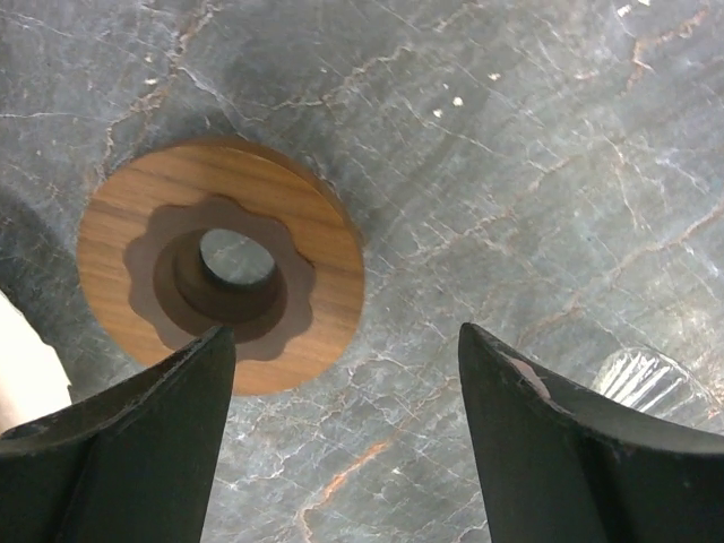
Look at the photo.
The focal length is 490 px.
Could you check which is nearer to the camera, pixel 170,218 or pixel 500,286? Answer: Pixel 170,218.
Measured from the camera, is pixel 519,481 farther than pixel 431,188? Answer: No.
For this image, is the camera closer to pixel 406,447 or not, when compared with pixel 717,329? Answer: No.
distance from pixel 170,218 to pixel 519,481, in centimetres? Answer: About 12.4 cm.
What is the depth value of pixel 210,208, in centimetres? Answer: About 15.3 cm.
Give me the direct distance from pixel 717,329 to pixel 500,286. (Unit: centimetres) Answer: About 9.6 cm.
